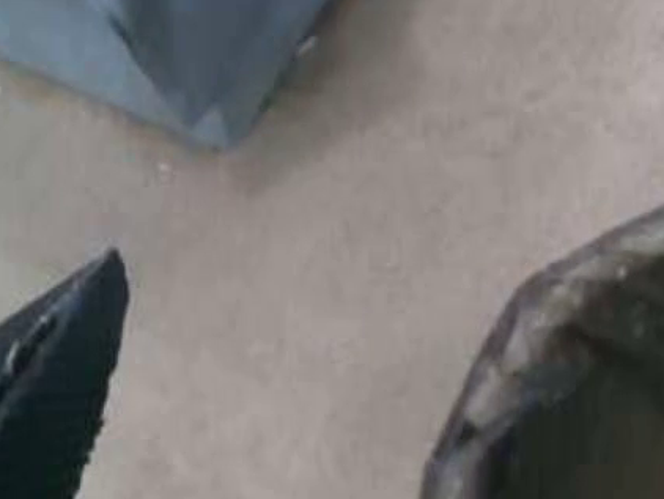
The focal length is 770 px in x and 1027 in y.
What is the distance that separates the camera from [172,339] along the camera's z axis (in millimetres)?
571

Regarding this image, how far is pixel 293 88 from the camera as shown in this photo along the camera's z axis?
697mm

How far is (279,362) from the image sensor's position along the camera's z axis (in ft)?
1.815

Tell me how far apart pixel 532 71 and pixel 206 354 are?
347 millimetres

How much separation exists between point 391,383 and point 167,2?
0.242 m

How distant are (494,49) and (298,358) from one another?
0.303 m

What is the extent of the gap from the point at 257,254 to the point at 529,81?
0.891 feet

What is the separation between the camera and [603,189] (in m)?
0.610

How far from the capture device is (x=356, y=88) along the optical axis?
0.691m

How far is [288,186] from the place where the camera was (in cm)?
63.7

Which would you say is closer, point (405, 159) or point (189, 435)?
point (189, 435)

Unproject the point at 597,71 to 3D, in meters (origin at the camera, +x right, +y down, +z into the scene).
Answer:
(0.238, -0.119, 0.675)

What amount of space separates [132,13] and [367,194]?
234 mm

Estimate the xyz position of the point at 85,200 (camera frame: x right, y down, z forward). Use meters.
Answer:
(-0.204, -0.030, 0.653)

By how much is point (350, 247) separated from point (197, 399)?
14.5cm

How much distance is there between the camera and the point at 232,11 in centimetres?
49.0

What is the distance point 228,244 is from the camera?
0.611 metres

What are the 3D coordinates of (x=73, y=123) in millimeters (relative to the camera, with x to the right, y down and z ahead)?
(-232, -85, 708)

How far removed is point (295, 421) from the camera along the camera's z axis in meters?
0.530
